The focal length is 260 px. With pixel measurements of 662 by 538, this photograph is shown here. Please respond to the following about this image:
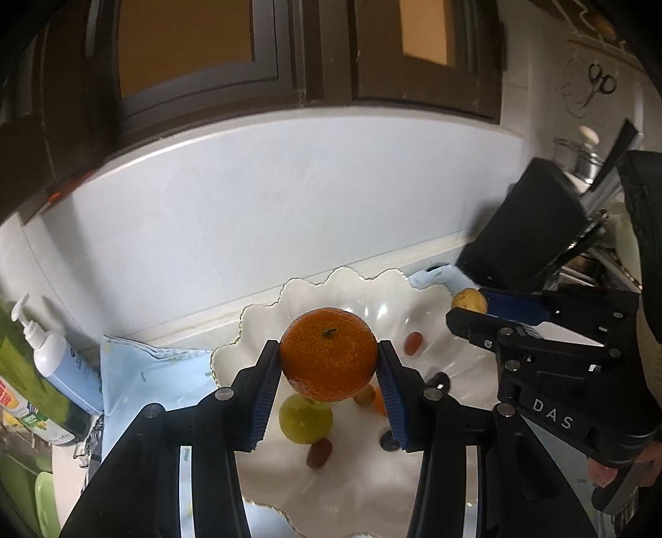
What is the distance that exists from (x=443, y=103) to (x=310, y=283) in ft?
1.142

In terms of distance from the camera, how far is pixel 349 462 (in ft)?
0.611

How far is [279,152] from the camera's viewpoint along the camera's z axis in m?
0.208

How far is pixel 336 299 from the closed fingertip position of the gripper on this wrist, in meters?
0.167

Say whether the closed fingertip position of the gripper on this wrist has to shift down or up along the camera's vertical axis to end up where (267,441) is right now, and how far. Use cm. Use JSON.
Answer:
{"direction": "down", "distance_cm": 10.9}

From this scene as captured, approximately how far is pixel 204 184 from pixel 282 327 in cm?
16.8

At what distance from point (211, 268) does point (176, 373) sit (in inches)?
5.42

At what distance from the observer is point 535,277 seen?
25.2 cm

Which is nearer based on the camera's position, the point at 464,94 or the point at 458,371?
the point at 458,371

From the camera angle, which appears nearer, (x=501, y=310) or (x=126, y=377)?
(x=501, y=310)

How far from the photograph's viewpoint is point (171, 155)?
0.165m

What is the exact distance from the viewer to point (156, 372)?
249 mm

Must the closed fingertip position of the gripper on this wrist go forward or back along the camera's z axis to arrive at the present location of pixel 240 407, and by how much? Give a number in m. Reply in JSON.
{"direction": "back", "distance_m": 0.061}

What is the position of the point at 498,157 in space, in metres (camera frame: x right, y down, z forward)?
(0.294, -0.212, 0.326)

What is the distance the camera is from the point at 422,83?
0.267m

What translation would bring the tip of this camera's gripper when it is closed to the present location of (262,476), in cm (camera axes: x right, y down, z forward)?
(-5.0, 11.7, 2.0)

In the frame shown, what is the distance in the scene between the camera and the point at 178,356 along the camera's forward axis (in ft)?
0.858

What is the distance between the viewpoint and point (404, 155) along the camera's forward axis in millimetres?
261

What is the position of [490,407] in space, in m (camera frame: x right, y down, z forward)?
(0.150, 0.116, 0.178)

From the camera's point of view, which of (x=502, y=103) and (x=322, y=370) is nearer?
(x=322, y=370)

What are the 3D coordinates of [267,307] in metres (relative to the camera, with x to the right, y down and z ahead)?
(-0.065, 0.028, 0.267)

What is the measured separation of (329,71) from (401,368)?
1.023ft

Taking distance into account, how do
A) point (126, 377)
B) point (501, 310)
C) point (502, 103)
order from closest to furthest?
1. point (501, 310)
2. point (126, 377)
3. point (502, 103)

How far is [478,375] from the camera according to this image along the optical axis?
8.33 inches

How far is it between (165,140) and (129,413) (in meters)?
0.310

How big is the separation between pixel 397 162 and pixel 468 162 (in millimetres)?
141

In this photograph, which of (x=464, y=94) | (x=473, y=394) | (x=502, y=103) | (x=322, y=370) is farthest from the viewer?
(x=502, y=103)
